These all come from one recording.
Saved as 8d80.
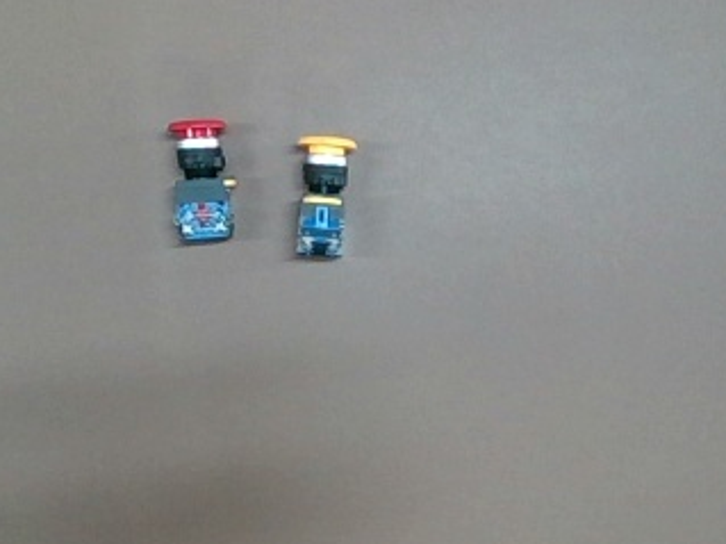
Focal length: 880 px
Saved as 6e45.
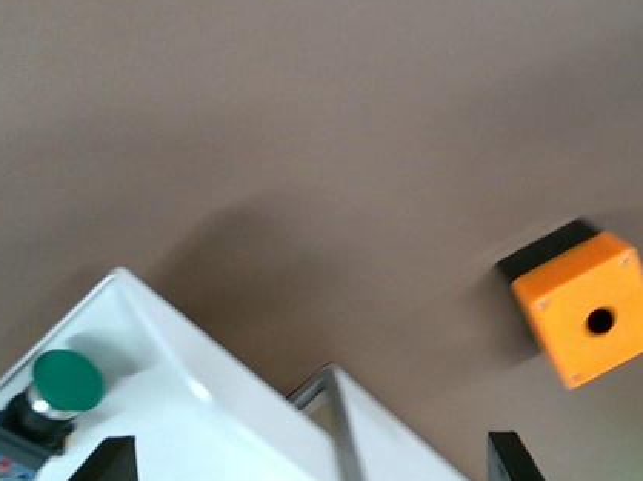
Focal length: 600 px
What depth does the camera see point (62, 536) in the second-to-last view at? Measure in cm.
approx. 60.5 cm
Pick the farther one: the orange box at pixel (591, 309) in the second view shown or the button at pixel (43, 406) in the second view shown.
the orange box
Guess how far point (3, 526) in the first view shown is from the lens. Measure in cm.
approx. 60.4 cm
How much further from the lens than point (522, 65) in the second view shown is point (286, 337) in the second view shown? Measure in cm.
approx. 5.6 cm
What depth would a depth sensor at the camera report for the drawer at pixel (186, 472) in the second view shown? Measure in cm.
approx. 35.9 cm
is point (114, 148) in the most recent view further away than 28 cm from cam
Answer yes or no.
yes
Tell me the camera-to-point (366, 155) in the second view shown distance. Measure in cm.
approx. 38.5 cm
